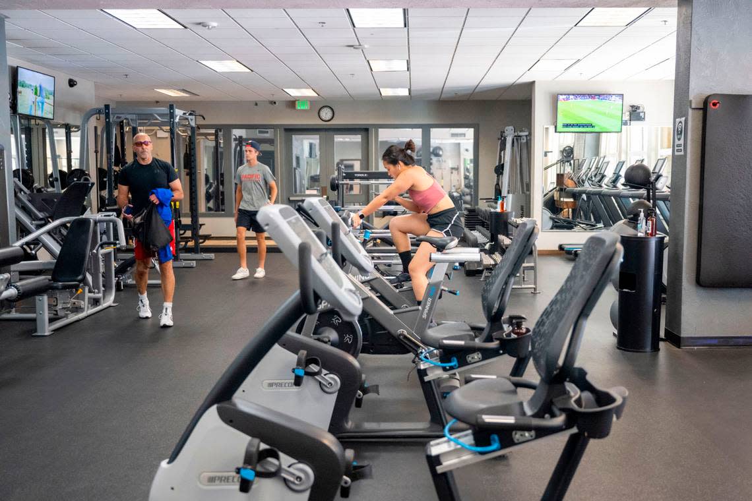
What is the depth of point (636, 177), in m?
4.637
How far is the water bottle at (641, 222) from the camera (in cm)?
443.8
